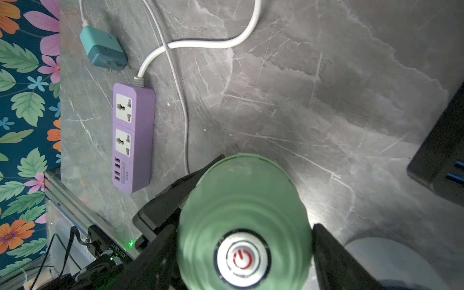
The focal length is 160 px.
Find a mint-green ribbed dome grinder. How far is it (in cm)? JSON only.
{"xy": [243, 236], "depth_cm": 8.0}
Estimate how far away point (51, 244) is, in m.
0.499
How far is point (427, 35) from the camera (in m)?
0.126
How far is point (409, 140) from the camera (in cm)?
14.0
